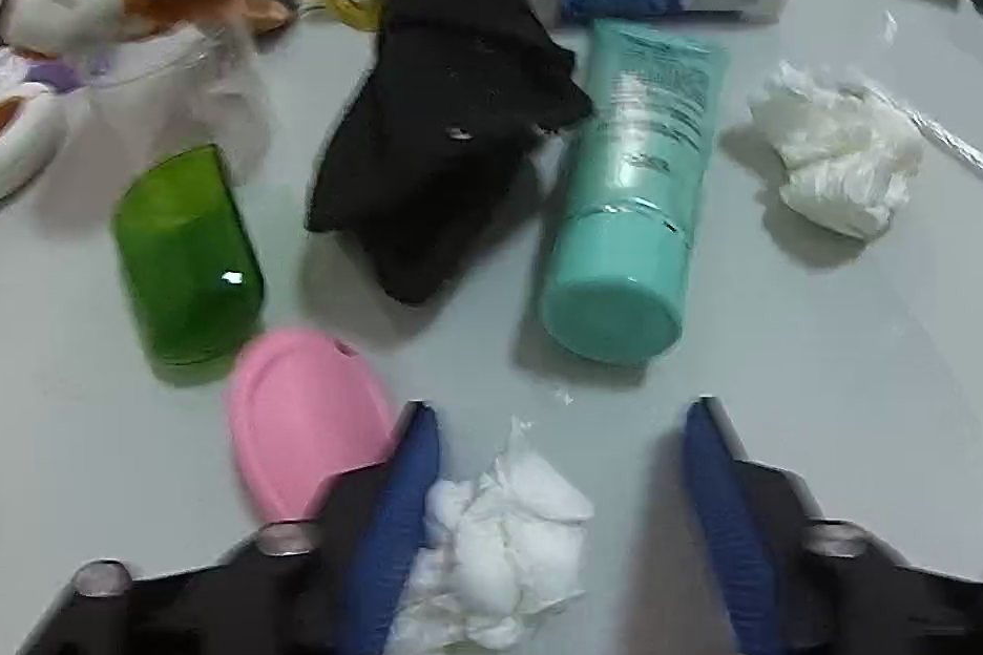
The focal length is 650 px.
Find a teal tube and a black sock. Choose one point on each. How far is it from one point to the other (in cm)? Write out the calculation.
Teal tube: at (635, 203), depth: about 12.9 cm
Black sock: at (446, 108), depth: about 12.4 cm
Offset in the image plane: about 4.2 cm
Depth offset = 12.9 - 12.4 = 0.5 cm
Distance = sqrt(offset in the image plane^2 + depth offset^2) = sqrt(4.2^2 + 0.5^2) = 4.2 cm
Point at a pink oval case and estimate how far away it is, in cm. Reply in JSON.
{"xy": [305, 428], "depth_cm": 11.6}
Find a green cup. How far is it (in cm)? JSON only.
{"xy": [189, 271], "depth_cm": 12.1}
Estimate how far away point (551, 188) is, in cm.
16.1
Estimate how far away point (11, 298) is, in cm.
13.0
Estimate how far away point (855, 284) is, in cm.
14.9
